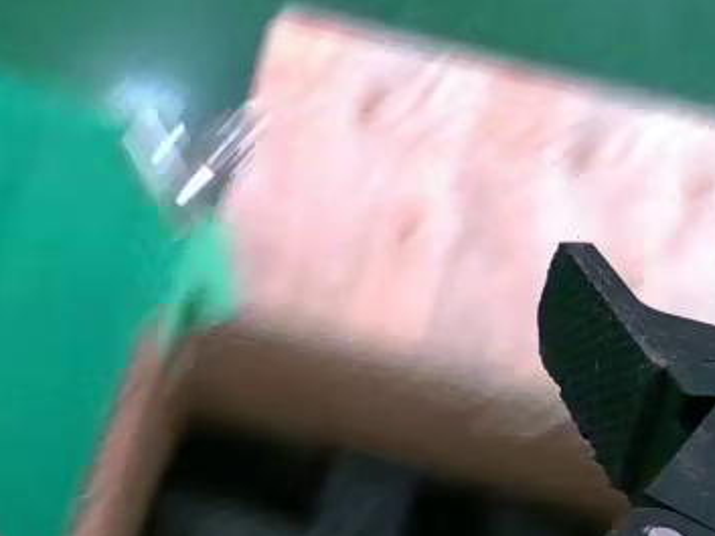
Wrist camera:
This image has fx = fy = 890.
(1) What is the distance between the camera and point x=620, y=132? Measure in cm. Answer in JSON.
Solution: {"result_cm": 49}
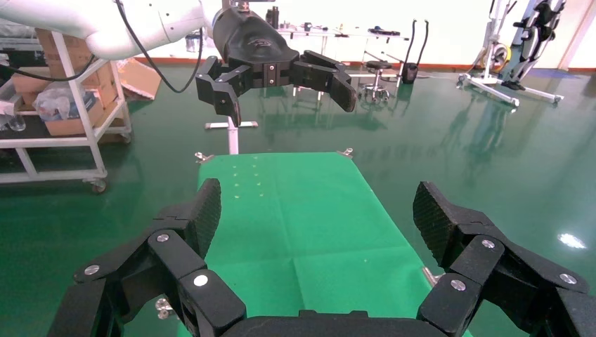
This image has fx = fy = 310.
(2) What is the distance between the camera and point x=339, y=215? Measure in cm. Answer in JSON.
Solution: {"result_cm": 85}
